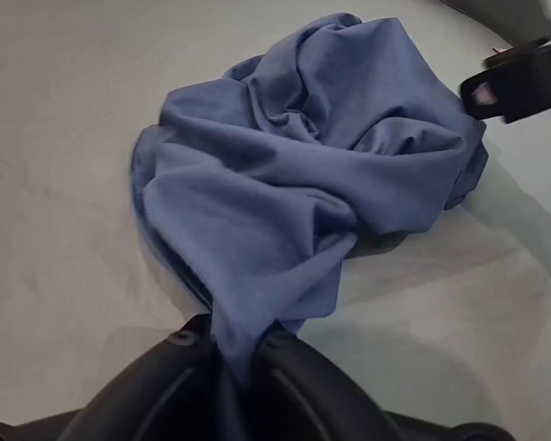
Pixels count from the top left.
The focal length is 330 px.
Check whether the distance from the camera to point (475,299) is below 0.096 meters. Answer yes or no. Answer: no
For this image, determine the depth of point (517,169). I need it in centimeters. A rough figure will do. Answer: 33 centimeters
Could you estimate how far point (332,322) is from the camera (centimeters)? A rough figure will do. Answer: 18 centimeters
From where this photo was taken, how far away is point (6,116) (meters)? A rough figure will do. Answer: 0.23 meters
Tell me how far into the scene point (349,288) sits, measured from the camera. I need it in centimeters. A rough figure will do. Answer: 20 centimeters
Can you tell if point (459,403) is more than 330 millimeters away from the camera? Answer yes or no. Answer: no
